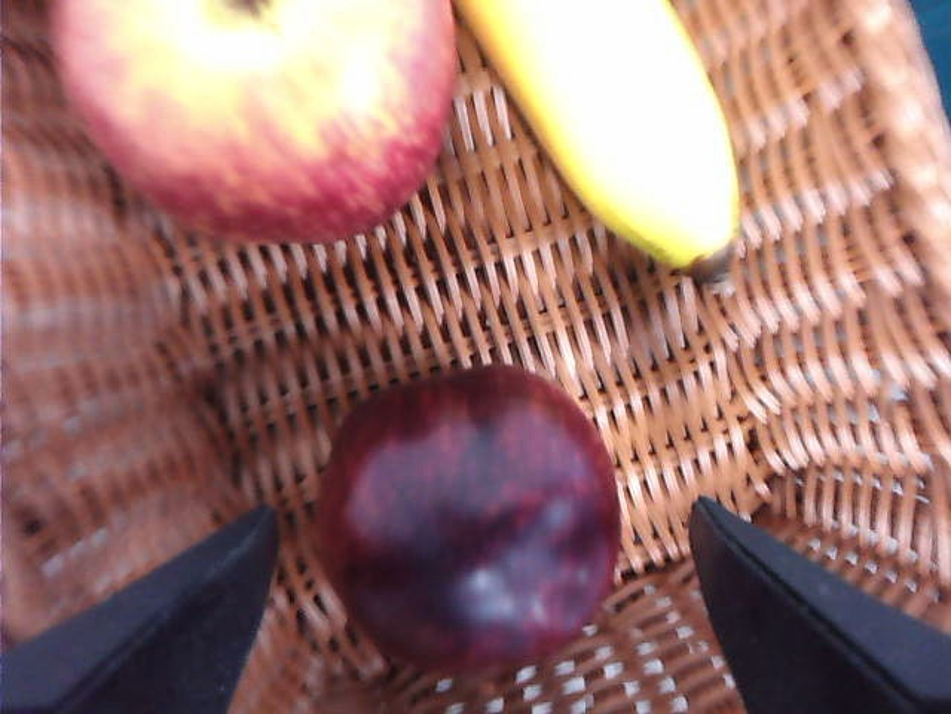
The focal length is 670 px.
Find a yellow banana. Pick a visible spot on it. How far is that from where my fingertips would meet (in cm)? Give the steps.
Where the fingertips would meet: pixel (492, 520), depth ≈ 12.3 cm
Yellow banana: pixel (608, 119), depth ≈ 13.9 cm
Forward = object depth − fingertip depth = 13.9 − 12.3 = 1.6 cm
Right of the fingertips ≈ 2.4 cm
Down from the fingertips ≈ -7.8 cm
Total distance = √(forward² + right² + down²) = √(1.6² + 2.4² + (-7.8)²) = 8.3 cm
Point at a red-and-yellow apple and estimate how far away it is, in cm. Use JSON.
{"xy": [253, 104], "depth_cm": 10.7}
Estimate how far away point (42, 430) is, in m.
0.125
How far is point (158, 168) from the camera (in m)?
0.113
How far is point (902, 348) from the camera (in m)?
0.142
